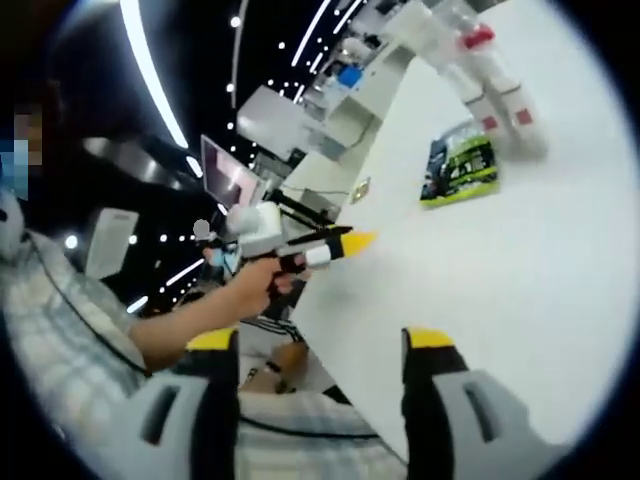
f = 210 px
depth of the sachet @ (463, 165) (inches)	8.1
camera range to the surface at (307, 248) (inches)	11.2
farther of the surface at (262, 305) and the surface at (411, 142)	surface at (411, 142)
measured distance the sachet @ (463, 165) to the surface at (442, 297) (inches)	6.5
the surface at (296, 79) camera depth (inches)	173.0
farther one between the surface at (379, 230) and the surface at (163, 232)	surface at (163, 232)
